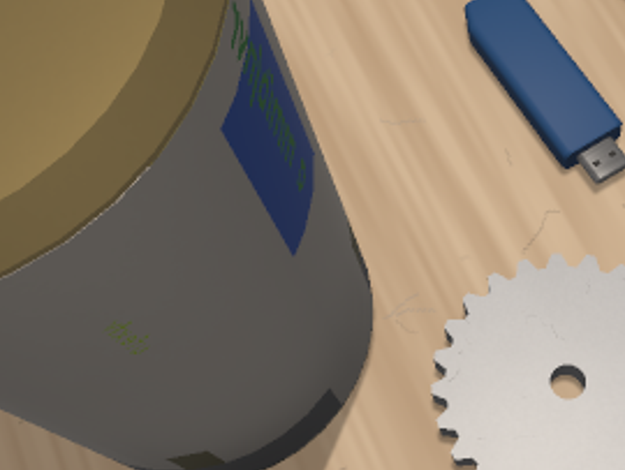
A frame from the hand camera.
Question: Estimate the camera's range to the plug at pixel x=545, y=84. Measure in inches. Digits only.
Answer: 8.4

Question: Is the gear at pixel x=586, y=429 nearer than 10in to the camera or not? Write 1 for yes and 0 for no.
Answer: 1

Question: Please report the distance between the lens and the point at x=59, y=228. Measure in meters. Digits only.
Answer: 0.095

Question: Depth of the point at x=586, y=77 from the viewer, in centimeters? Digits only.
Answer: 21.4

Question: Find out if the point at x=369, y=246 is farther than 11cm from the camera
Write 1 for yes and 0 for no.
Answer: 1

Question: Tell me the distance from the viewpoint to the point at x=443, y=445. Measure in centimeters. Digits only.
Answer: 20.0

